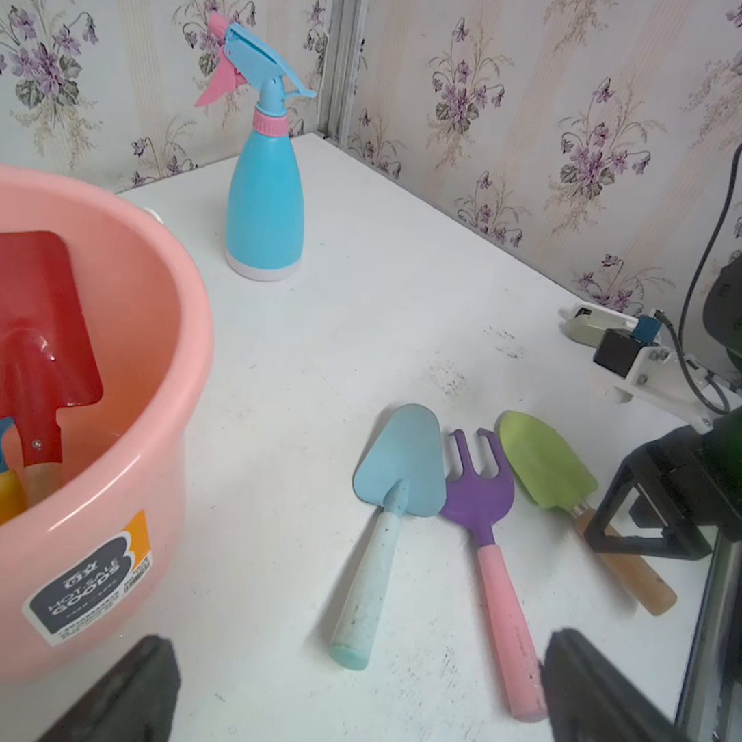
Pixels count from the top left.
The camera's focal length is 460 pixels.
> If x increases rightward in the image, is the image x of the wooden handle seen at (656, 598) minus the image x of the red trowel negative or positive? Answer in JSON.
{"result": "positive"}
> If the red trowel and the wooden handle traded places, would the red trowel end up to the left or right of the wooden handle? Answer in JSON.
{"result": "right"}
